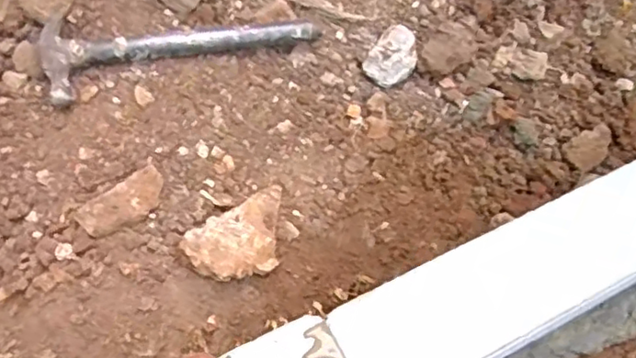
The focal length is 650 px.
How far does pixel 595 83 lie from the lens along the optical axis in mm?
968

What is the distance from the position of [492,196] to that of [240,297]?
394 mm

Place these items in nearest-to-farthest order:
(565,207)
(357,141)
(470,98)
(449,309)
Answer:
(449,309) < (565,207) < (357,141) < (470,98)

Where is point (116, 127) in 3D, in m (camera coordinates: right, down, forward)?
(-0.213, -0.055, 0.688)

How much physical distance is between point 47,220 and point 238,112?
0.758 feet

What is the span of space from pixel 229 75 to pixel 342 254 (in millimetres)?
243

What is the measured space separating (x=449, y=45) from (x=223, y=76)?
11.22 inches

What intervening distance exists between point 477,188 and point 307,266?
11.84 inches

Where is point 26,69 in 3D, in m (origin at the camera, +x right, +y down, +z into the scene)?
(-0.315, -0.119, 0.702)

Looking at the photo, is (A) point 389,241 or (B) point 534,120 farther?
(B) point 534,120

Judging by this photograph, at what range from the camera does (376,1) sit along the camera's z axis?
853 mm

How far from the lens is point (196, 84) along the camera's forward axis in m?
0.73

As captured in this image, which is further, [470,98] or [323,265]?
[470,98]

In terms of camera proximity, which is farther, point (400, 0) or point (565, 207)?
point (400, 0)

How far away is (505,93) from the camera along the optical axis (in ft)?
2.88

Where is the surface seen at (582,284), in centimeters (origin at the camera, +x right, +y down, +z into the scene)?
(26.2, 10.5, 64.6)

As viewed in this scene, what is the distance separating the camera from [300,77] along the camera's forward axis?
76.8 centimetres

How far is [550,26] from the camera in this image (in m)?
0.93

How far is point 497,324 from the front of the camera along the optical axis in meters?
0.62

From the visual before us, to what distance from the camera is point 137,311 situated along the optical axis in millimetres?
647

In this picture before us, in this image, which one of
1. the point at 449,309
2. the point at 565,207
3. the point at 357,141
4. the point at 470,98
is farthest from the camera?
the point at 470,98

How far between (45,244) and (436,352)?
391mm

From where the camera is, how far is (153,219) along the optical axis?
25.69 inches
